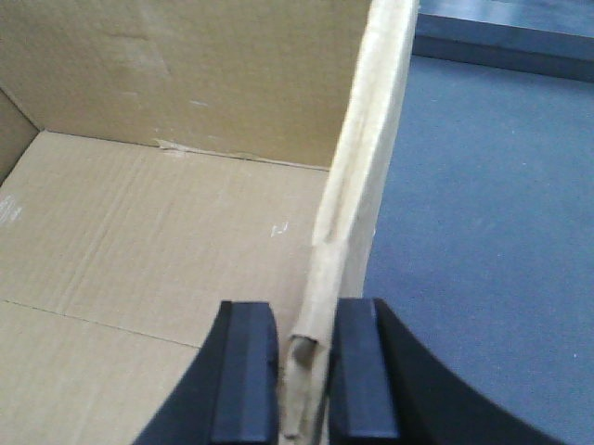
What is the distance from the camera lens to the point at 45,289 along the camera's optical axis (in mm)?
320

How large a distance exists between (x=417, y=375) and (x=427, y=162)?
0.605 m

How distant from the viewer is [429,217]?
596 mm

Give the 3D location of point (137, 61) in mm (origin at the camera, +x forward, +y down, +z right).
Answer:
(289, -90, -99)

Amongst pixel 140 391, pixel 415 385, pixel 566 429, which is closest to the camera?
pixel 415 385

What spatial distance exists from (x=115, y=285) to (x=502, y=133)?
1.960 ft

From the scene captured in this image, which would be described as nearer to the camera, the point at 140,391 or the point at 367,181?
the point at 367,181

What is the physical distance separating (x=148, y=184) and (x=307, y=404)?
29.1 centimetres

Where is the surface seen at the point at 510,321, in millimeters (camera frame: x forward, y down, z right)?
(520, 128, 237)

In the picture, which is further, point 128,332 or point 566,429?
point 566,429

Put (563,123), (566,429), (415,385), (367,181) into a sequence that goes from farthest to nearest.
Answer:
1. (563,123)
2. (566,429)
3. (367,181)
4. (415,385)

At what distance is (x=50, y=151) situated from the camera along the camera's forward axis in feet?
1.254

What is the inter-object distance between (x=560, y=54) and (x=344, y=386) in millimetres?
803

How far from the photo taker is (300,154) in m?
0.340

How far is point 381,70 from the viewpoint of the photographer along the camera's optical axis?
4.53 inches

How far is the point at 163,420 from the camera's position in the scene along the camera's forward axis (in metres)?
0.070

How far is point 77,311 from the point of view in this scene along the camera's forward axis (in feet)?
1.014

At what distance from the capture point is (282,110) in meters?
0.300

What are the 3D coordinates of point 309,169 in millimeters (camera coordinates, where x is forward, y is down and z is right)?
(355, -29, 9)

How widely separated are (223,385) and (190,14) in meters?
0.215

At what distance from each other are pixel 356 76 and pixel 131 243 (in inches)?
10.24

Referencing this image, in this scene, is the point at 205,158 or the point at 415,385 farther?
the point at 205,158

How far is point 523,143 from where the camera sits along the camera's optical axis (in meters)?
0.683
